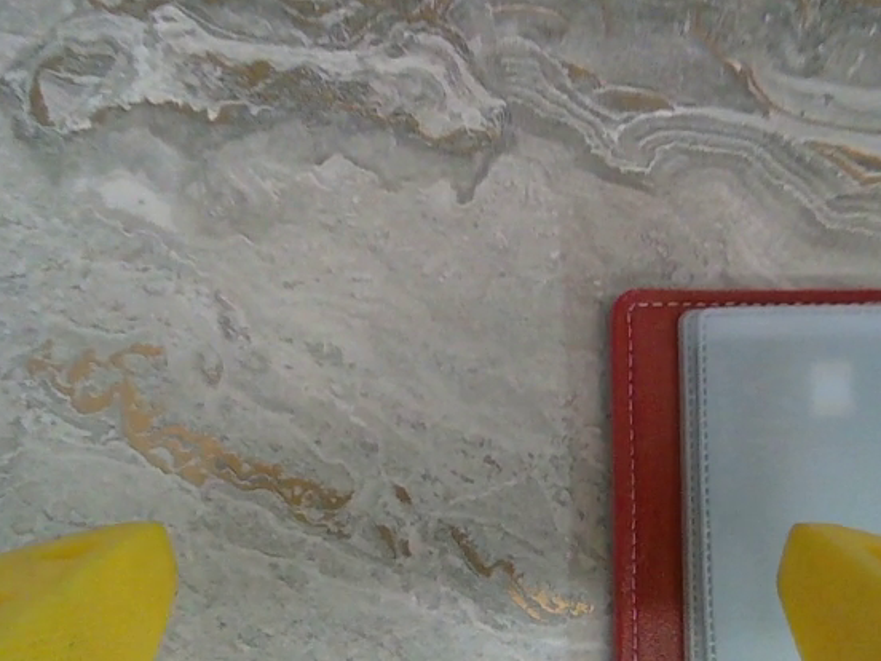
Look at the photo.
(1) you're the gripper. is the card holder at (650, 498) less than 2.3 centimeters from your fingertips?
a) Yes
b) No
Solution: b
